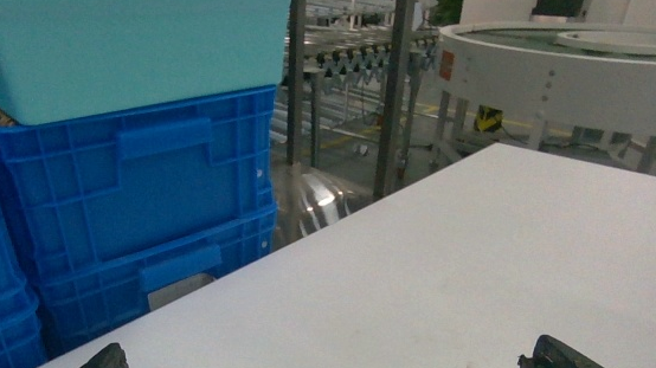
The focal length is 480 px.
turquoise box (x, y) = (111, 47)
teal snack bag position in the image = can't see any teal snack bag
